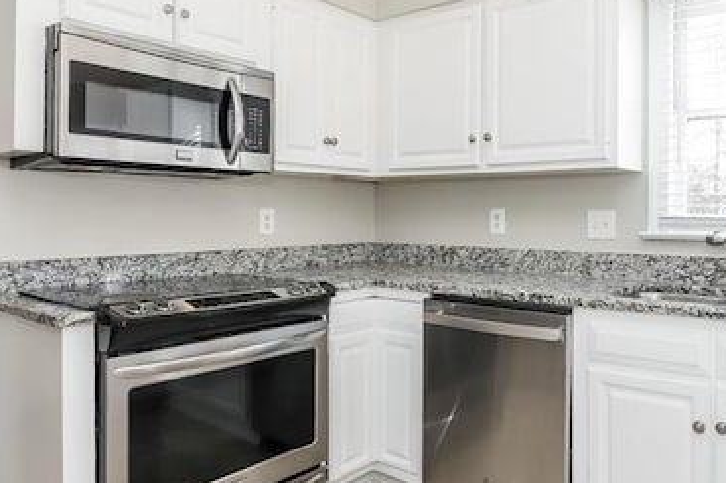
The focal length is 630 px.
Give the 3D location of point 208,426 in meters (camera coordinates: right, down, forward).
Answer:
(-0.46, 0.57, 2.14)

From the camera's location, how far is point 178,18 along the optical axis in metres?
2.37

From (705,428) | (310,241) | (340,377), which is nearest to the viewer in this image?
(705,428)

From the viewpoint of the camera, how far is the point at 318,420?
2452 mm

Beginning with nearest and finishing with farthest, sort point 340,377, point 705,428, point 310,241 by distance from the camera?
point 705,428, point 340,377, point 310,241

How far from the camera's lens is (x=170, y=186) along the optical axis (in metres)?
2.74

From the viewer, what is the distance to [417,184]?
3323 millimetres

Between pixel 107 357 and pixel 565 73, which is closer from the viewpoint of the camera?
pixel 107 357

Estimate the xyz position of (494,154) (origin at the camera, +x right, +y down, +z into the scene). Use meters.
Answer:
(0.56, -0.37, 2.62)

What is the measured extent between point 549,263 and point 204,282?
1.43 metres

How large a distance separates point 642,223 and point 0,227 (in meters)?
2.34

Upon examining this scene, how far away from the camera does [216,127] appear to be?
2370 mm

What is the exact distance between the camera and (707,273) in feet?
7.37

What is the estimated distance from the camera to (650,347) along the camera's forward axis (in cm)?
187

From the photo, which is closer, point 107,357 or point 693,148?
point 107,357

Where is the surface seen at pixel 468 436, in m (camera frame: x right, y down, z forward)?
(0.40, 0.71, 2.35)

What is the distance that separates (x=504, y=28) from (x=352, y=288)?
49.4 inches

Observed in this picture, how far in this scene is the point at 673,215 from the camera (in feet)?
7.89

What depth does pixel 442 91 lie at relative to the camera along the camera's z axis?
2.80m

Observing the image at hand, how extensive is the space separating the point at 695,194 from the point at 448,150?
1067 millimetres

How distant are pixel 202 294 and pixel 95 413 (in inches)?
16.8

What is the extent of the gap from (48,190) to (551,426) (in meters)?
1.93
